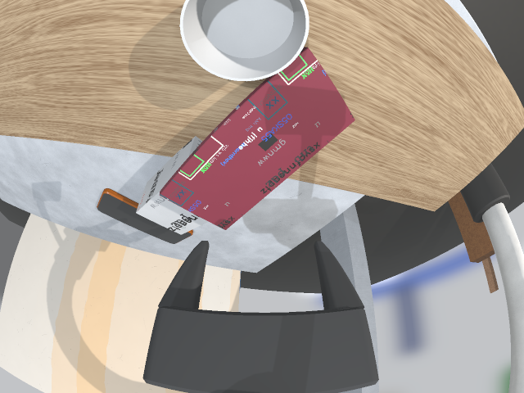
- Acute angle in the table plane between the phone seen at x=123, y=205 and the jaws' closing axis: 47°
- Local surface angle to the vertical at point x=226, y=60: 10°
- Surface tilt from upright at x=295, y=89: 70°
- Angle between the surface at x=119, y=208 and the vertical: 90°
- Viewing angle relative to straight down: 54°
